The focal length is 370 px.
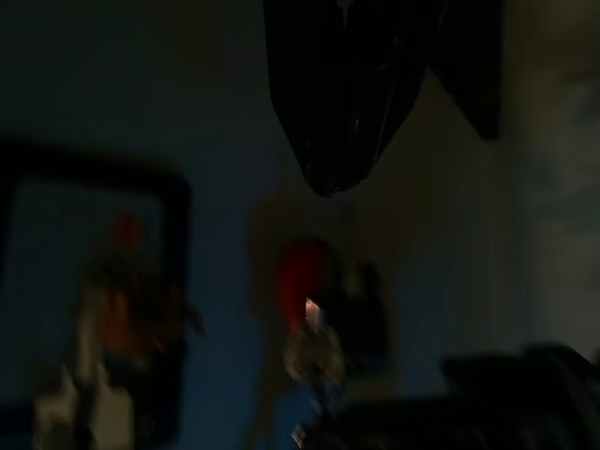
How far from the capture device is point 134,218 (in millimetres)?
152

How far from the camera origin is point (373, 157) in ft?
0.293

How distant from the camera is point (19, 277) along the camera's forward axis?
12.2 cm

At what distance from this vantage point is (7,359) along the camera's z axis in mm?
118

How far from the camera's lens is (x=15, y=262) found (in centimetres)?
12.1

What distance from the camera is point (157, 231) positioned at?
6.23 inches

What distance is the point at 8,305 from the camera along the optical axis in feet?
0.391

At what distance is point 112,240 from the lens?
14.4 centimetres
